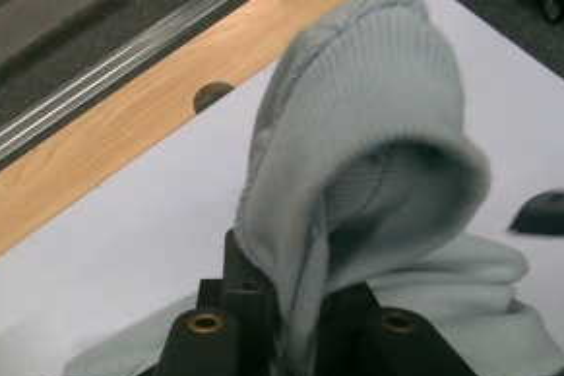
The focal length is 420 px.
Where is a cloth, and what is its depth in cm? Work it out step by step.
Location: (363, 190)
Endpoints: (241, 243), (484, 164)
Apparent size = √((484 − 241)² + (243 − 164)²) = 256 px
Physical size ≈ 4.7 cm
Distance from the camera = focal length × physical size ÷ apparent size = 420 × 4.7 ÷ 256 = 7.7 cm
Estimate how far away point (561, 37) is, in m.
1.133
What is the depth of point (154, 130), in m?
0.434
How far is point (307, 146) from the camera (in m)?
0.070
